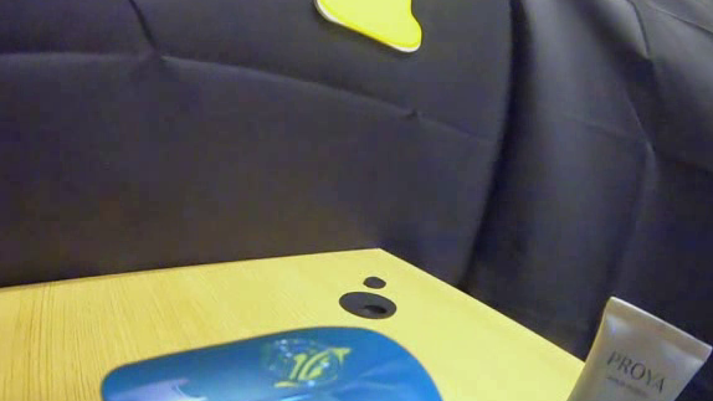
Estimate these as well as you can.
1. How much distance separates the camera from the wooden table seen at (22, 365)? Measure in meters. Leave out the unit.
0.169
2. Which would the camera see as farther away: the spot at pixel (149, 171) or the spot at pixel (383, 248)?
spot at pixel (383, 248)
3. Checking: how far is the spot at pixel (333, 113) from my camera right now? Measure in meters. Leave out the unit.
0.393
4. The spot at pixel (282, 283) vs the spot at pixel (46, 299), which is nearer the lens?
spot at pixel (46, 299)
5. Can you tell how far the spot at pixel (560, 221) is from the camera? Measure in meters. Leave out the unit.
0.573
